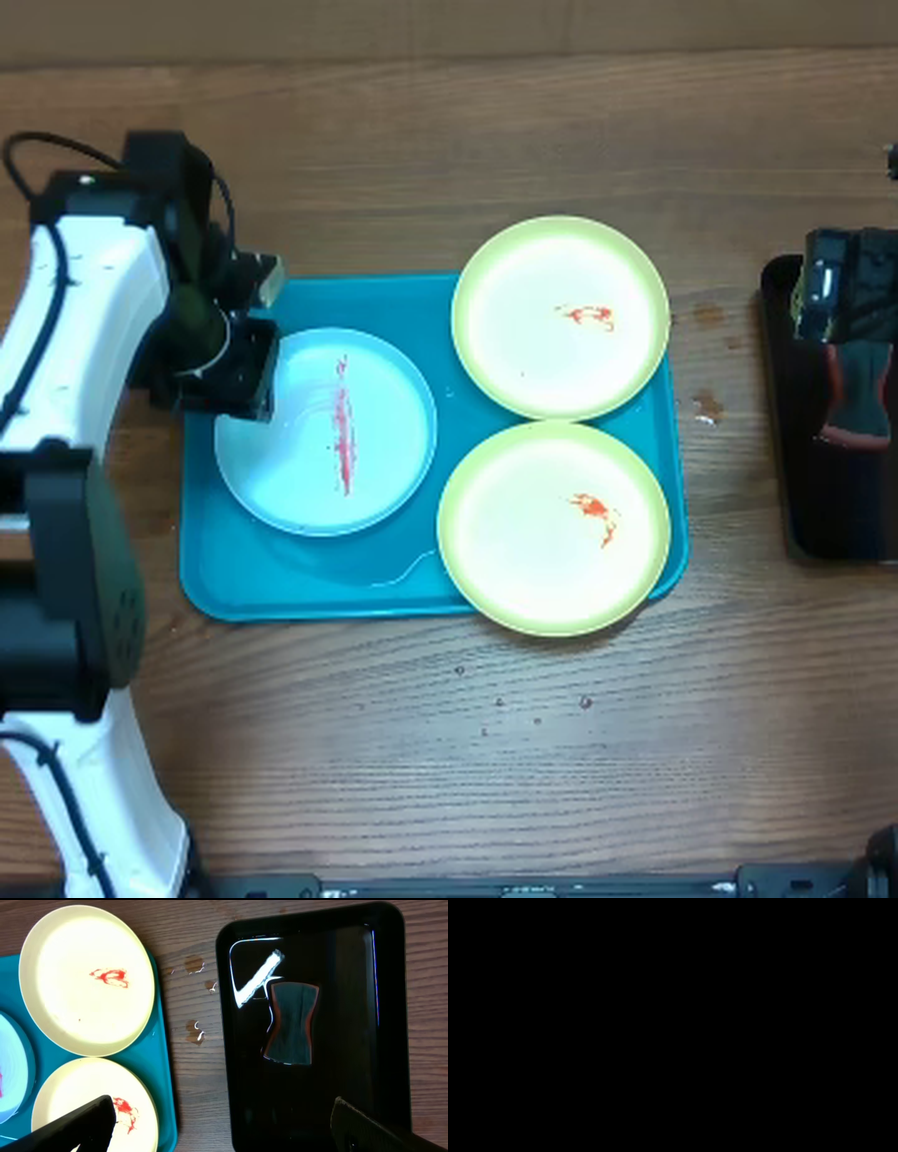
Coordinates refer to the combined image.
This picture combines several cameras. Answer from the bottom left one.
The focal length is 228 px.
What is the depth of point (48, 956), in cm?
29.4
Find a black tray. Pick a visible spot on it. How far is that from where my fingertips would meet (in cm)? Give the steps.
Where the fingertips would meet: pixel (221, 1108), depth ≈ 9.5 cm
Black tray: pixel (392, 984), depth ≈ 23.9 cm
Ahead = object depth − fingertip depth = 23.9 − 9.5 = 14.4 cm
Right of the fingertips ≈ 18.1 cm
Down from the fingertips ≈ -7.8 cm
Distance = √(ahead² + right² + down²) = √(14.4² + 18.1² + (-7.8)²) = 24.4 cm
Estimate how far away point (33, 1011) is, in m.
0.301
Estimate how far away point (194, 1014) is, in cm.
29.5
